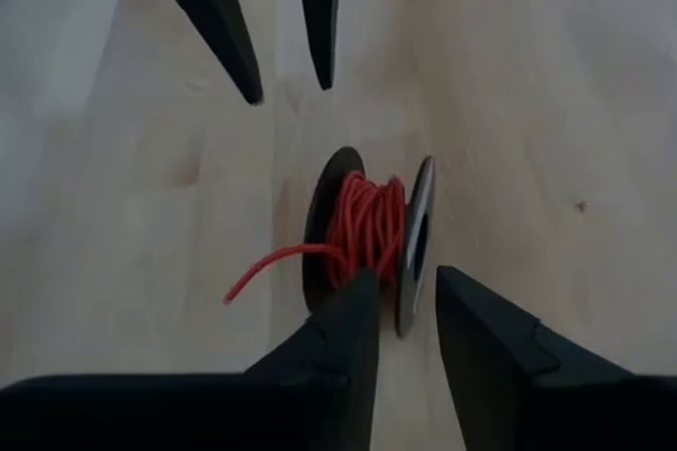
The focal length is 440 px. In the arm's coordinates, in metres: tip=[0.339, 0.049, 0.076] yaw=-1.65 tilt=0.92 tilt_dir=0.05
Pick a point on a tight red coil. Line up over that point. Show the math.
Tight red coil: at (364, 244)
Going straight down, the gripper lands at: (424, 359)
Gap right in the picture ≈ -0.017 m
Gap up in the picture ≈ 0.030 m
Picture right, in the arm's axes = (cos(yaw), sin(yaw)) = (cos(-1.65), sin(-1.65)) = (-0.079, -0.997)
Picture up, in the arm's axes = (-sin(yaw), cos(yaw)) = (0.997, -0.079)
Move = gap right × picture right + gap up × picture up = -0.017 × (-0.079, -0.997) + 0.030 × (0.997, -0.079) = (0.031, 0.015) m
New position = tip + move = (0.339, 0.049) + (0.031, 0.015) = (0.370, 0.064) m
Distance to move = √(0.031² + 0.015²) = 0.034 m
Already lined up (within 0.02 m)? 0.034 ≥ 0.02, so no
